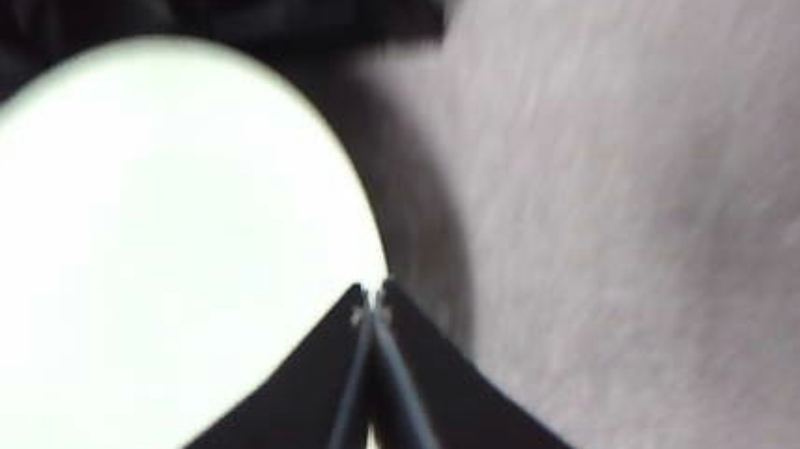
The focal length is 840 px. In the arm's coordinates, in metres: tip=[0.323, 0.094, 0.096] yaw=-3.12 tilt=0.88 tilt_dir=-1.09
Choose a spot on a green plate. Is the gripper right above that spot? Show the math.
Green plate: pixel (116, 257)
Going straight down, the gripper lands at: (545, 373)
Offset right in the image ≈ -0.141 m
Offset up in the image ≈ 0.044 m
Image right, in the arm's axes = (cos(yaw), sin(yaw)) = (cos(-3.12), sin(-3.12)) = (-1.000, -0.022)
Image up, in the arm's axes = (-sin(yaw), cos(yaw)) = (0.022, -1.000)
Move = offset right * image right + offset up * image up = -0.141 * (-1.000, -0.022) + 0.044 * (0.022, -1.000) = (0.142, -0.041) m
Target = tip + move = (0.323, 0.094) + (0.142, -0.041) = (0.465, 0.053) m
Distance to move = sqrt(0.142^2 + (-0.041)^2) = 0.148 m
Lined up (within 0.02 m)? 0.148 >= 0.02, so no
